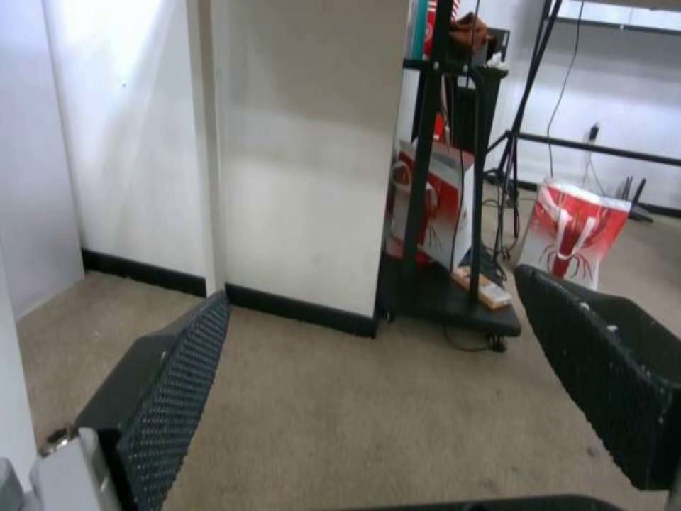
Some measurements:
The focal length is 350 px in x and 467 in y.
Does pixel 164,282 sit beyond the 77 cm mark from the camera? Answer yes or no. yes
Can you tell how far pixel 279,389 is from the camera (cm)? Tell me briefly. 80.3 cm from the camera.
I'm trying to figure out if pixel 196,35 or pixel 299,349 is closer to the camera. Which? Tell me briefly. Pixel 196,35 is the nearer one.
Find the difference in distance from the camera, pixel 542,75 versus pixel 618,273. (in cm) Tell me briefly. Pixel 542,75 is 92.3 cm farther back.
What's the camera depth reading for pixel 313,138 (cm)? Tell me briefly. I'd estimate 85.7 cm.
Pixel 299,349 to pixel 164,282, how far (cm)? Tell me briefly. Straight line: 45.8 cm.
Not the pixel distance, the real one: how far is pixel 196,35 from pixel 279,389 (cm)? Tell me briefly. About 59.9 cm, straight-line.
